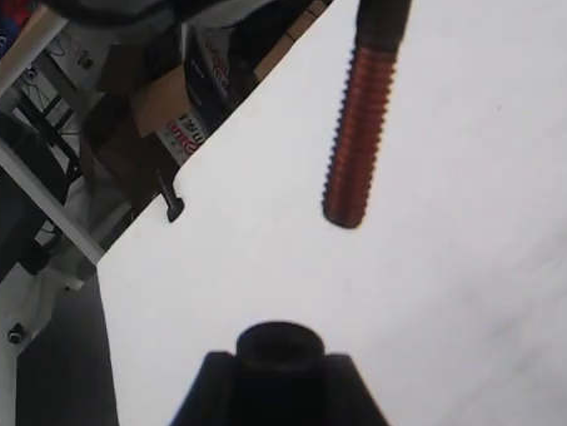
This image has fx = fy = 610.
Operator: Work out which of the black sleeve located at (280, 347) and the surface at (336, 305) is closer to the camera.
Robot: The black sleeve located at (280, 347)
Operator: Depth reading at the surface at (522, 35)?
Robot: 16.7 inches
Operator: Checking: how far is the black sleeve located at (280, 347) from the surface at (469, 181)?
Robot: 11.7 inches
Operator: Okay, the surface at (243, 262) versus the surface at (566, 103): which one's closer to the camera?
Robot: The surface at (566, 103)
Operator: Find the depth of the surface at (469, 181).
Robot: 15.0 inches
